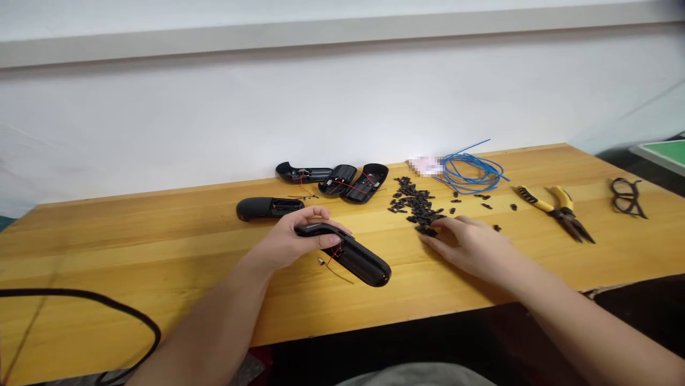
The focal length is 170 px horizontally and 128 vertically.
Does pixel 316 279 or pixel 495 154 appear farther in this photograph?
pixel 495 154

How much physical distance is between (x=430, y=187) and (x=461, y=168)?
0.431ft

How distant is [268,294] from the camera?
0.873ft

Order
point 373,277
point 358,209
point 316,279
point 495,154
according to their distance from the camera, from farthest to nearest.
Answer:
1. point 495,154
2. point 358,209
3. point 316,279
4. point 373,277

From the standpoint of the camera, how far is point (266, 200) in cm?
33.8

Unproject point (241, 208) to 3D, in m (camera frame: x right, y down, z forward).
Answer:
(-0.199, 0.039, 0.338)

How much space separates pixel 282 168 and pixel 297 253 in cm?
27.7

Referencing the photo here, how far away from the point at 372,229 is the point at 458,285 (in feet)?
0.532

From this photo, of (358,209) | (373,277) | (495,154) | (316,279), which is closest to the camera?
(373,277)

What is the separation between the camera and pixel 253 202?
33.9 cm

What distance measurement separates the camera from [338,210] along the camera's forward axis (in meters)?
0.371

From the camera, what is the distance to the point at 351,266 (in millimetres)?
216

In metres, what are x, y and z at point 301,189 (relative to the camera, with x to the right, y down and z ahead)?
(-0.098, -0.016, 0.413)

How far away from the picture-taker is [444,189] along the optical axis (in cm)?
39.3

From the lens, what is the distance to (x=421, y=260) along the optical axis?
0.925 ft

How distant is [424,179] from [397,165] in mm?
89

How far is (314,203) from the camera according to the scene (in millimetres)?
385

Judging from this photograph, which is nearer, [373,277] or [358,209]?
[373,277]

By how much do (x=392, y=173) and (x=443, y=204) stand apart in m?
0.154

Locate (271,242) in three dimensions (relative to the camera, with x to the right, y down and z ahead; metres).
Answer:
(-0.088, 0.081, 0.214)

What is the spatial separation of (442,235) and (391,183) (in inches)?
7.04

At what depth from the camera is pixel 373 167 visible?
39.2cm
